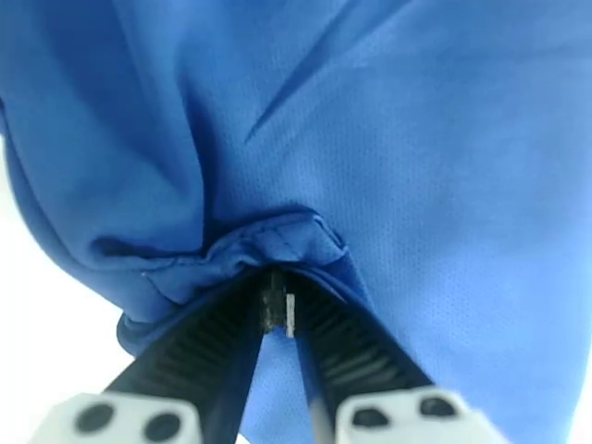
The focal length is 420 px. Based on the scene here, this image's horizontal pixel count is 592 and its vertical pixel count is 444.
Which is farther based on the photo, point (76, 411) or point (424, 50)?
point (424, 50)

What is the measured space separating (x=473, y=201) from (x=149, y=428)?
9.4 centimetres

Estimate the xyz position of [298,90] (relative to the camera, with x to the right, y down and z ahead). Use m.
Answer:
(-0.002, -0.032, 0.102)

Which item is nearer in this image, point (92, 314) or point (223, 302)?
point (223, 302)

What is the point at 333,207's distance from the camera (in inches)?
4.53

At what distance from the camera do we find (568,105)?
0.331 feet

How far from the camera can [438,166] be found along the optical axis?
0.11 meters

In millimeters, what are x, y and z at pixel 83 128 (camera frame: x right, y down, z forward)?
(-55, -23, 104)

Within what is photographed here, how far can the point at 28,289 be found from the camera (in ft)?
0.44

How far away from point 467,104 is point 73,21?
0.311ft

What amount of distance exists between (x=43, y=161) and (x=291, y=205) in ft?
0.21

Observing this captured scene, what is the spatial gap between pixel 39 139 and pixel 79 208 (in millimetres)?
19

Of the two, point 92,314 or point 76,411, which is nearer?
point 76,411

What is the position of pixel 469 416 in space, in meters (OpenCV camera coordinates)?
(0.029, 0.034, 0.073)

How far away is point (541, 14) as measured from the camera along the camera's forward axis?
0.09m

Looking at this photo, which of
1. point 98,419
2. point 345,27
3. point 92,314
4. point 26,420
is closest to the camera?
point 98,419

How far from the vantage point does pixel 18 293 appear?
135 millimetres

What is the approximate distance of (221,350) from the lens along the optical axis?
0.09 m

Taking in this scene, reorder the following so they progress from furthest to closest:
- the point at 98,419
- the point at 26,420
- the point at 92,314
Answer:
the point at 26,420 > the point at 92,314 > the point at 98,419

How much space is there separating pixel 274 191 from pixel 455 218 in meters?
0.05

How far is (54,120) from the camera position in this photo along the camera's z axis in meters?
0.10

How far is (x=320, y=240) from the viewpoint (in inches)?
4.57
